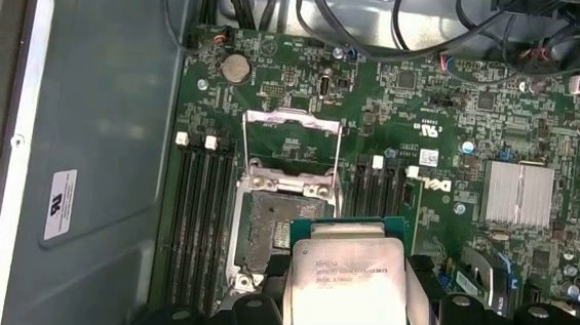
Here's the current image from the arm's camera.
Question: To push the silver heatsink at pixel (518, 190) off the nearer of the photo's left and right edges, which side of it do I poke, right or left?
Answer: left

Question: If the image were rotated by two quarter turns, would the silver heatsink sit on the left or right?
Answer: left

